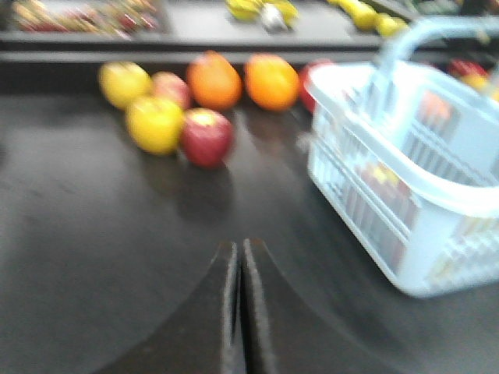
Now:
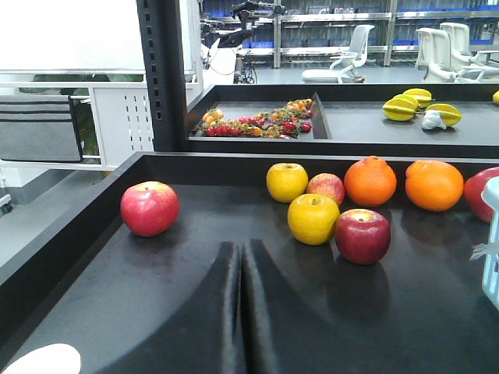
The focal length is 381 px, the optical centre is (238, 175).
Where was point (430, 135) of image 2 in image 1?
[271, 34]
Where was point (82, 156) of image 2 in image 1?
out of view
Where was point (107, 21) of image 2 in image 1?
out of view
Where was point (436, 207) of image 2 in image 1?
[273, 105]
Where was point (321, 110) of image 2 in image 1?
[165, 5]
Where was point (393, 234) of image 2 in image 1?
[237, 134]
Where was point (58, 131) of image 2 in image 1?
out of view
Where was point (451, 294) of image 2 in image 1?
[285, 183]
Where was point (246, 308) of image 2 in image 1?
on the gripper
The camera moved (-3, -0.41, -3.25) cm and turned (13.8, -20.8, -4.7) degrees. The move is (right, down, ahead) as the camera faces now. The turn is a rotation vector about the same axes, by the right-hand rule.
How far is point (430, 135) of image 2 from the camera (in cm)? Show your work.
Match in image 1: (271, 34)
Lens distortion: small
With the camera's turn undone = (271, 34) rotated by (-13.8, 20.8, 4.7) degrees = (424, 132)
Disparity in x = 424 − 430 = -6 px, too small to triangulate
Depth by eye ≈ 112.9 cm
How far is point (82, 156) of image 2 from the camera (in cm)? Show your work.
Match in image 1: out of view, so can't triangulate
Depth by eye ≈ 175.3 cm
